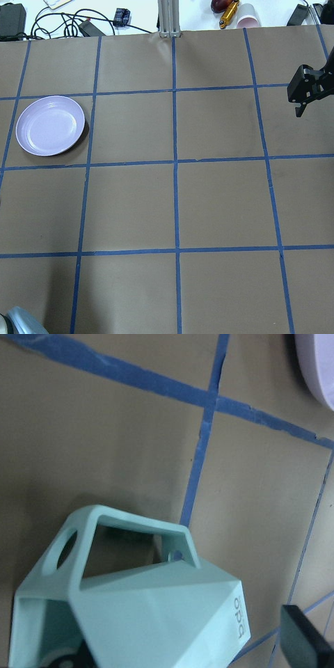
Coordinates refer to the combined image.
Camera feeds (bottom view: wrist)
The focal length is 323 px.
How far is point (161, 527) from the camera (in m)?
0.173
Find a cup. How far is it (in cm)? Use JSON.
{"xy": [156, 613], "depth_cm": 13.3}
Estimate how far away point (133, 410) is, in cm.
16.0
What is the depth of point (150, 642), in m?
0.122
